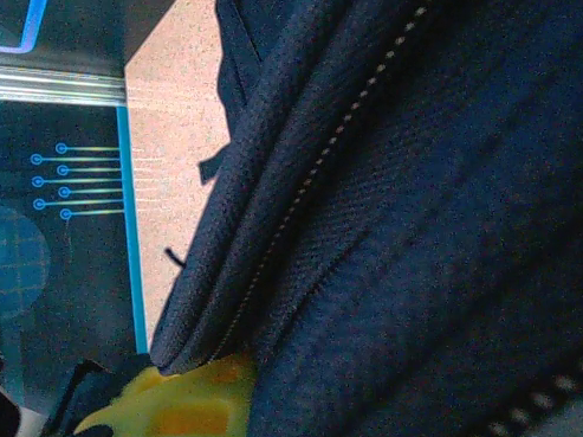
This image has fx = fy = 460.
Between the surface at (278,224) and the surface at (53,100), the one closer to the camera is the surface at (278,224).
Between the surface at (289,271) and the surface at (33,257), the one closer to the camera is the surface at (289,271).
Between the surface at (40,393) and the surface at (309,105), the one closer to the camera is the surface at (309,105).
